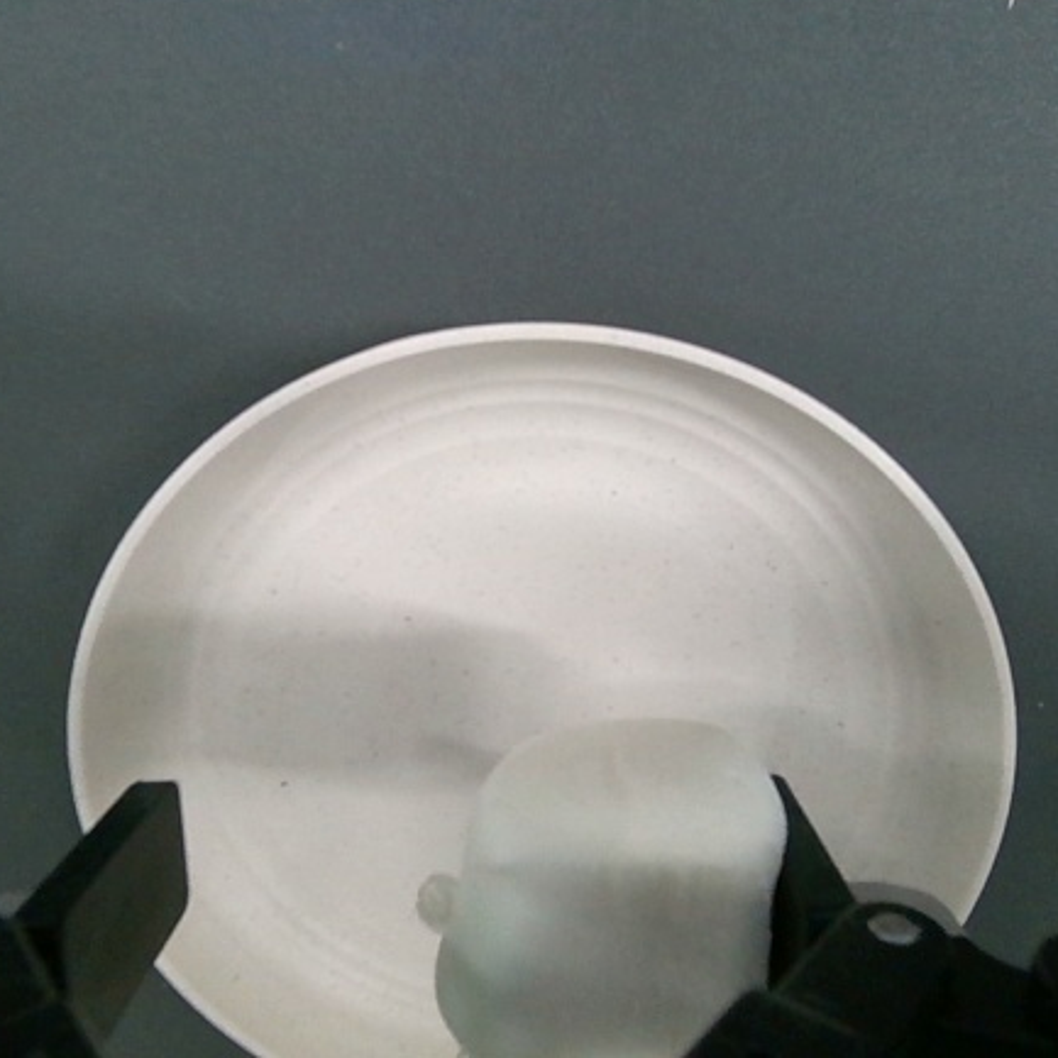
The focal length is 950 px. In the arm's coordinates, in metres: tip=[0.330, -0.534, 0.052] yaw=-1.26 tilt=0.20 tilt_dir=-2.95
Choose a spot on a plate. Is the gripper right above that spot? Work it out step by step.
Plate: pixel (470, 543)
Where the gripper would land: (463, 840)
Offset right in the picture ≈ -0.002 m
Offset up in the picture ≈ 0.033 m
Picture right, in the arm's axes = (cos(yaw), sin(yaw)) = (cos(-1.26), sin(-1.26)) = (0.306, -0.952)
Picture up, in the arm's axes = (-sin(yaw), cos(yaw)) = (0.952, 0.306)
Move = offset right · picture right + offset up · picture up = -0.002 · (0.306, -0.952) + 0.033 · (0.952, 0.306) = (0.031, 0.012) m
New position = tip + move = (0.330, -0.534) + (0.031, 0.012) = (0.361, -0.522) m
Distance to move = √(0.031² + 0.012²) = 0.033 m
Lined up (within 0.02 m)? 0.033 ≥ 0.02, so no
